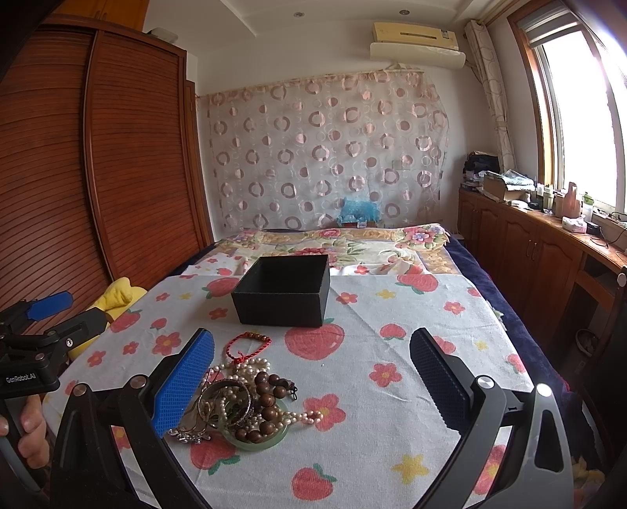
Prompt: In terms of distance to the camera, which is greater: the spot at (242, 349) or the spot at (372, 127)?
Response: The spot at (372, 127).

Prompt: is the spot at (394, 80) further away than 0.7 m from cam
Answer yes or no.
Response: Yes.

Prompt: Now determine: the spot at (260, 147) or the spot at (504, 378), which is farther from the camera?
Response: The spot at (260, 147).

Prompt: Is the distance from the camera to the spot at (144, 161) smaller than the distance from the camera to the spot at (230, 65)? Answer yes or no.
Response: Yes.

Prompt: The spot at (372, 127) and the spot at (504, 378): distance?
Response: Approximately 2.13 m.

